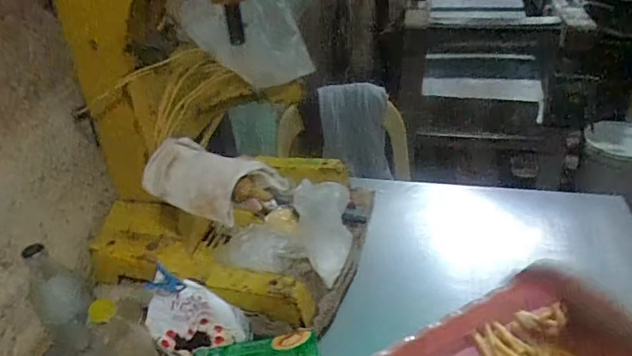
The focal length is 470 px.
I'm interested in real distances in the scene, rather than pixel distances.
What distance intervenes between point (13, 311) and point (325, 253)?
44.3cm

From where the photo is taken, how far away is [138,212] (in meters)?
0.758

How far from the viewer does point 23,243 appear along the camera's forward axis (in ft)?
2.060

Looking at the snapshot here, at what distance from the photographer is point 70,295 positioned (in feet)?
2.194

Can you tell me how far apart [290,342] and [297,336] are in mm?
12

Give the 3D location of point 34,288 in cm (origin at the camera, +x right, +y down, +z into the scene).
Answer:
(-38.3, 15.1, 63.5)

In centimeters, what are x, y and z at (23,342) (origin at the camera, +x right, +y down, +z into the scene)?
(-39.1, 22.0, 62.4)

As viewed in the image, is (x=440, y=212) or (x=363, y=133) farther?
(x=363, y=133)

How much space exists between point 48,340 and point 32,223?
164 mm

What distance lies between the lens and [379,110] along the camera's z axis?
140.3 cm

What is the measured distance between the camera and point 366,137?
150.5 cm

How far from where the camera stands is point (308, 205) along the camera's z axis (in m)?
0.754

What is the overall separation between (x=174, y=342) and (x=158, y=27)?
1.366ft

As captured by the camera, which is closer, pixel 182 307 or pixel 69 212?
pixel 182 307

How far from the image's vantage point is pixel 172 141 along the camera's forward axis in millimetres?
601

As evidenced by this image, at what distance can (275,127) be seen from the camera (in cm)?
139.6

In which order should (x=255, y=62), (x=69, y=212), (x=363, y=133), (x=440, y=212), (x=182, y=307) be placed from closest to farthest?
(x=182, y=307)
(x=69, y=212)
(x=255, y=62)
(x=440, y=212)
(x=363, y=133)

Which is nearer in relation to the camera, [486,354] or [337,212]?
[486,354]

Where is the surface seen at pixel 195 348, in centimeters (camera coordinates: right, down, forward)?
(-15.8, 22.3, 60.9)

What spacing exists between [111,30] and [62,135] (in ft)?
0.668

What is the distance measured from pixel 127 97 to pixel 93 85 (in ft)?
0.236

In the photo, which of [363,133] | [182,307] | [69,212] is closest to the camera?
[182,307]

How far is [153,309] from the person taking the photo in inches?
23.23
